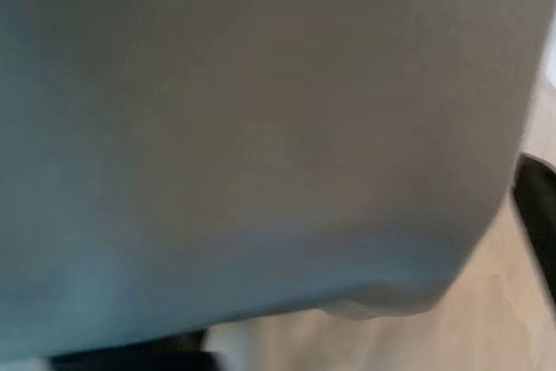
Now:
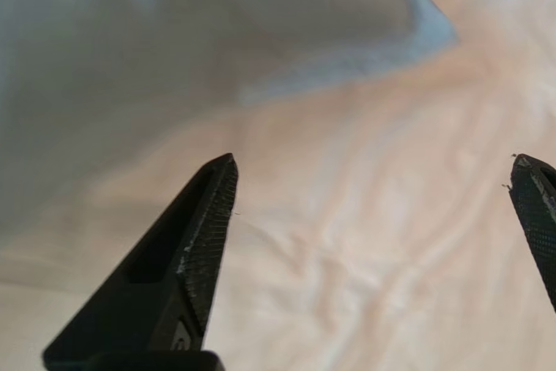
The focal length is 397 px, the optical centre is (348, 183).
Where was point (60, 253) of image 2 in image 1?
out of view
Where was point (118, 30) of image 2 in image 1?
out of view
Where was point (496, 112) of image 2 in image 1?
[463, 334]
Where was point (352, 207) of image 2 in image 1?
out of view
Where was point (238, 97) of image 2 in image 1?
out of view
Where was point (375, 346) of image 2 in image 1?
out of view
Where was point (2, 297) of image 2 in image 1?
out of view
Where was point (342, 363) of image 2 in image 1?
out of view
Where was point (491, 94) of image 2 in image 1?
[454, 312]
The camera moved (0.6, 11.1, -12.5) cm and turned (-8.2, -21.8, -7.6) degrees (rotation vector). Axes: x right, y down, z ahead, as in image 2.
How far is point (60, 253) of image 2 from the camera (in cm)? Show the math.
Same point in image 1: out of view, so can't triangulate
Estimated depth ~ 21.5 cm
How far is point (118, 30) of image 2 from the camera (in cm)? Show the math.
Same point in image 1: out of view, so can't triangulate
Estimated depth ~ 21.0 cm
